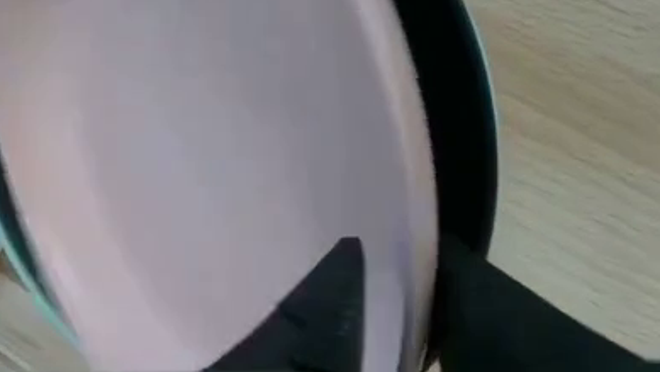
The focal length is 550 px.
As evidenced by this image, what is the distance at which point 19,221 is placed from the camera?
20.0 centimetres

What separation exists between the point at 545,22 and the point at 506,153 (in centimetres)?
4.1

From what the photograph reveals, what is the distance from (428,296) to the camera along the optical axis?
0.092 metres

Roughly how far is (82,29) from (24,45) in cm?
2.5

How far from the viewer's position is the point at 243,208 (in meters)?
0.157

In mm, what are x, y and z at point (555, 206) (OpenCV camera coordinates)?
(71, 6, 171)

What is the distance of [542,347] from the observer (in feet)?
0.209

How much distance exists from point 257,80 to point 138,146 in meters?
0.062

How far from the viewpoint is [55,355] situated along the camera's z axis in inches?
20.69

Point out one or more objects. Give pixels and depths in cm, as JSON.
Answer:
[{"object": "black plate", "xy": [465, 131], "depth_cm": 10.9}]

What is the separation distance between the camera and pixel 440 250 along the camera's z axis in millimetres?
96

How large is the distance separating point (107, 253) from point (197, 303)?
4.2 centimetres

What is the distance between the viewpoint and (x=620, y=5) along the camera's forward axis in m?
0.150

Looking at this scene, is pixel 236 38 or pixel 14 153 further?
pixel 14 153

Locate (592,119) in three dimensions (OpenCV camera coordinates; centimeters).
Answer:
(7.8, -2.0, 16.0)

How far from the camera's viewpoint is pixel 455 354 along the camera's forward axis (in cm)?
8.4

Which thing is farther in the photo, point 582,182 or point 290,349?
point 582,182

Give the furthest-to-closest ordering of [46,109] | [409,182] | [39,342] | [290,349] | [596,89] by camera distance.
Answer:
[39,342]
[46,109]
[596,89]
[409,182]
[290,349]
